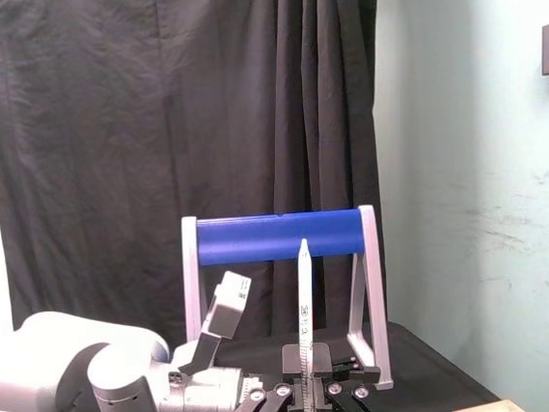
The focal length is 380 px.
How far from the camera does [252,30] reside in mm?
1185

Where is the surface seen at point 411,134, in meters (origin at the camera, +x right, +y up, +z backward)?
(0.427, 0.222, -1.179)

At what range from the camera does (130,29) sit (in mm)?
1249

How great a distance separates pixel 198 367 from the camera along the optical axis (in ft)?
1.16

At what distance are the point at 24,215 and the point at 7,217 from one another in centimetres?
6.9

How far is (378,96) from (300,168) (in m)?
0.49

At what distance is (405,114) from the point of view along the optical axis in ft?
3.94

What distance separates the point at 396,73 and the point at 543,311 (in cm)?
81.9

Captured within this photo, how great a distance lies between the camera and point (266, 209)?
46.69 inches

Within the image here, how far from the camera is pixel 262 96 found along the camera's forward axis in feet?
3.85

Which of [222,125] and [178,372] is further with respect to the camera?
[222,125]

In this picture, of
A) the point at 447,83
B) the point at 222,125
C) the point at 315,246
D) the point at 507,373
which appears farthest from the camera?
the point at 222,125

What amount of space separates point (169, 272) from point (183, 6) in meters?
0.86

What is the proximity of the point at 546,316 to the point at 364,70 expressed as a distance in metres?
0.67

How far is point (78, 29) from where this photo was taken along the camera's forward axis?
1.27m

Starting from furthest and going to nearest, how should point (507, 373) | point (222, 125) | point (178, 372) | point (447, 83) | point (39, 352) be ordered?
point (222, 125) > point (447, 83) > point (507, 373) > point (39, 352) > point (178, 372)

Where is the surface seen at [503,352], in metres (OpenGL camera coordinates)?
(0.543, -0.349, -0.872)

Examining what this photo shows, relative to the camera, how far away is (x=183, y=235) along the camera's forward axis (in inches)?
22.34

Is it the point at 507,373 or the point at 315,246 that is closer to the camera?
the point at 315,246

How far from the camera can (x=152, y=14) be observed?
1.24 metres

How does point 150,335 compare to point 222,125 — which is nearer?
point 150,335

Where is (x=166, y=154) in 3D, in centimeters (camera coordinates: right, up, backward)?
(-35.5, 16.8, -126.4)

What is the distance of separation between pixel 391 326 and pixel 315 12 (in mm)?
778
